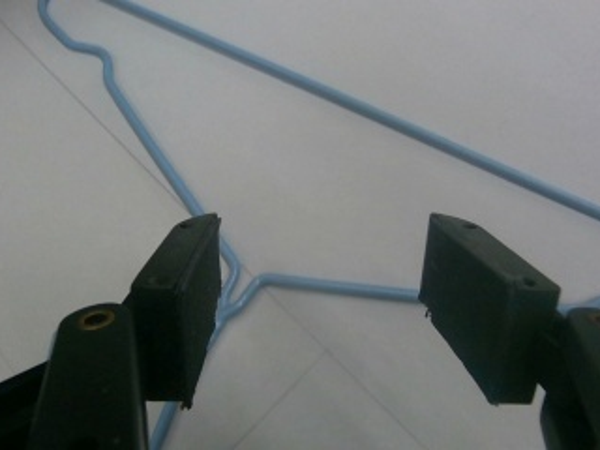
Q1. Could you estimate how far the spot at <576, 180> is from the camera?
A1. roughly 19.2 cm

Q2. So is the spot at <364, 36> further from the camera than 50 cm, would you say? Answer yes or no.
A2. no

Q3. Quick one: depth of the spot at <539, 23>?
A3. roughly 23.1 cm

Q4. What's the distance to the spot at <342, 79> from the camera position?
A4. roughly 21.3 cm

